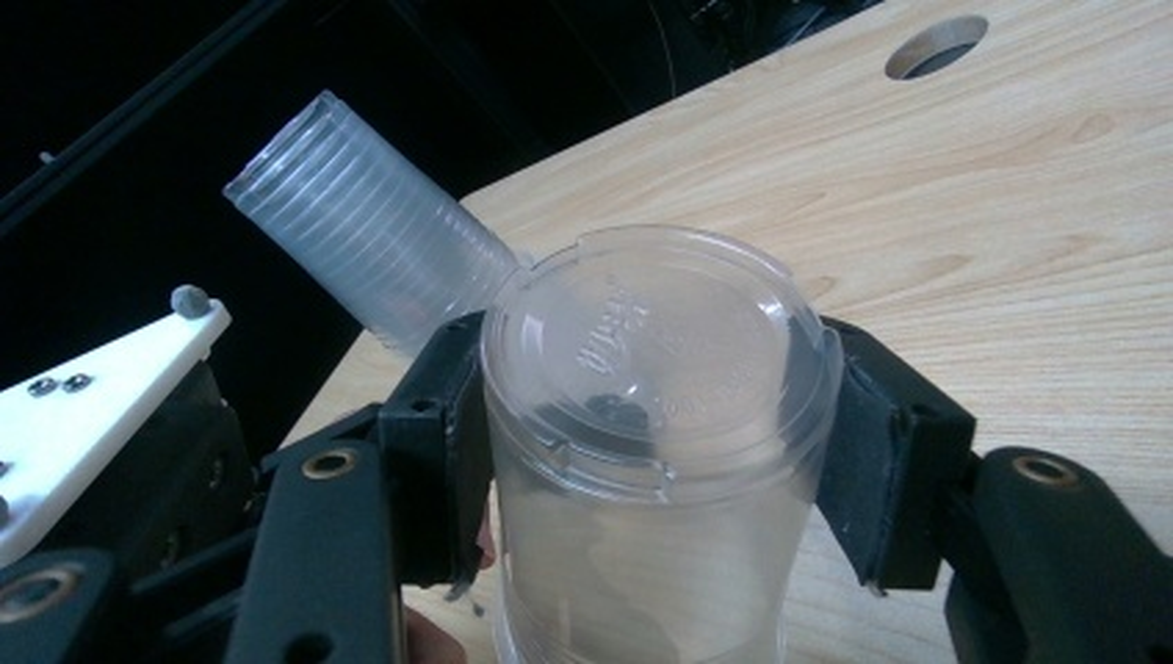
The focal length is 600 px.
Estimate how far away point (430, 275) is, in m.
0.21
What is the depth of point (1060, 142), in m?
0.23
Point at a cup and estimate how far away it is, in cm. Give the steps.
Location: (662, 355)
Endpoints: (493, 445), (825, 445)
Span in pixels = 825 - 493 = 332 px
True span ≈ 5.0 cm
Depth = focal length × true span / span in pixels = 600 × 5.0 / 332 = 9.0 cm
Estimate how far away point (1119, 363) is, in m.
0.17
